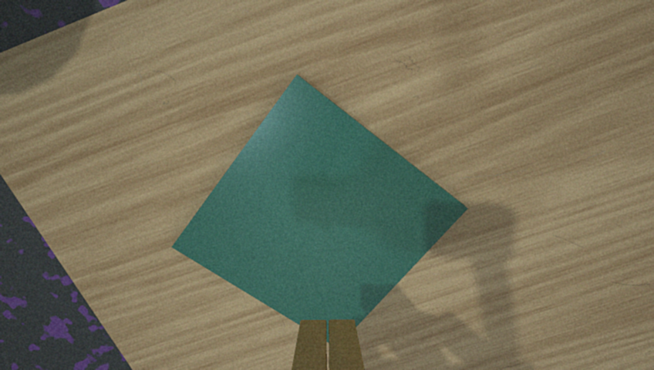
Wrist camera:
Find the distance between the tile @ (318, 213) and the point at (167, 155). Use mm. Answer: about 70 mm
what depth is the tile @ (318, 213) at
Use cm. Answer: about 18.2 cm
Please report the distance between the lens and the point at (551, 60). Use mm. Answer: about 168 mm
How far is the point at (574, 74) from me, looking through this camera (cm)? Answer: about 17.0 cm
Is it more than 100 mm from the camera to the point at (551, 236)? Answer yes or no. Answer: yes
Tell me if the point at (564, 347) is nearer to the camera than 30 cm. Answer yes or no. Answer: yes
